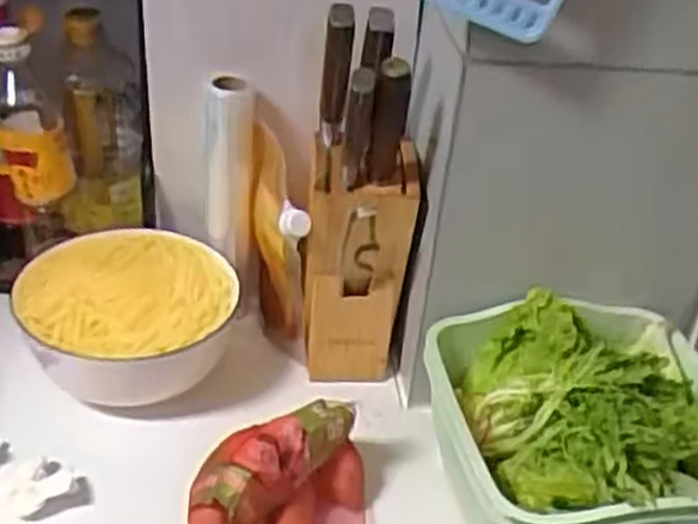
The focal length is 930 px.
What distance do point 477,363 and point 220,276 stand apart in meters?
0.250

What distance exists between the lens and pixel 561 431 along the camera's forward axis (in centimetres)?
71.3

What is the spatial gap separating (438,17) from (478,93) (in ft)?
0.251

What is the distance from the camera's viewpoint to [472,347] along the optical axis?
79.4 cm

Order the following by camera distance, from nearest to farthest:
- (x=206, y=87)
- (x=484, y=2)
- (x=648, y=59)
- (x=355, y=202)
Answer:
(x=484, y=2) → (x=648, y=59) → (x=355, y=202) → (x=206, y=87)

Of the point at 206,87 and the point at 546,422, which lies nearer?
the point at 546,422

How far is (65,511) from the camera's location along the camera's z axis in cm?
74.2

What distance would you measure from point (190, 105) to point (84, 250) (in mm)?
176

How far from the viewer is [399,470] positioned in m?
0.835

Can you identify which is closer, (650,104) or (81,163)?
(650,104)

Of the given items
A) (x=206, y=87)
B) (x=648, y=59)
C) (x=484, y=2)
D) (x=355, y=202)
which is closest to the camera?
(x=484, y=2)

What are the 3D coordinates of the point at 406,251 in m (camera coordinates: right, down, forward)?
(0.053, -0.009, 0.850)

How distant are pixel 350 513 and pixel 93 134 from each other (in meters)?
0.441

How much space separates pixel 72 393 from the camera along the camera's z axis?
0.830 meters

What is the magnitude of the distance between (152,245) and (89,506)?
263mm

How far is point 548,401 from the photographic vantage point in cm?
71.9

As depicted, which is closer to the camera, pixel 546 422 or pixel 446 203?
pixel 546 422

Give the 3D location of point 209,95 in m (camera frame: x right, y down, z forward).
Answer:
(-0.129, -0.155, 0.877)

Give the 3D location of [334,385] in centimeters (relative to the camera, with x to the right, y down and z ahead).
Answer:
(-1.4, 12.0, 89.8)

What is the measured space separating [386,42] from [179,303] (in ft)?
0.966

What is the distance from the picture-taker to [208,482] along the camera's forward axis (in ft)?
2.292

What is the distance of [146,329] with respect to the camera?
2.636ft

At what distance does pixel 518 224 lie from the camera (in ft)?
2.783
